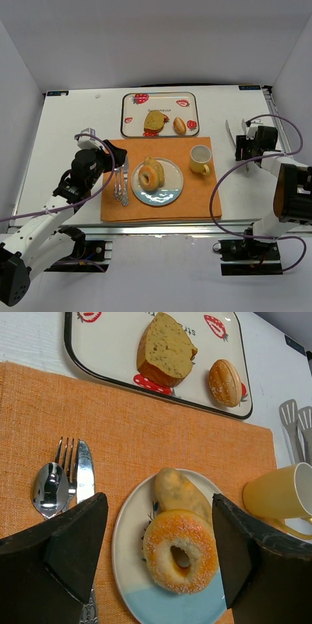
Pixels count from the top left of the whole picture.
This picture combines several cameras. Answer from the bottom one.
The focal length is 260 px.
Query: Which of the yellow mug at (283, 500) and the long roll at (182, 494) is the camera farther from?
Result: the yellow mug
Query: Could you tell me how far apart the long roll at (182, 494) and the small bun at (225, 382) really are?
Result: 8.8 in
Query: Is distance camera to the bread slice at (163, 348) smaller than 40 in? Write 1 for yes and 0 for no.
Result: 1
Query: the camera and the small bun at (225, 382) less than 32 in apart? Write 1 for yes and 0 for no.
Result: 1
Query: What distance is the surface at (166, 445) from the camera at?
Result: 14.3 in
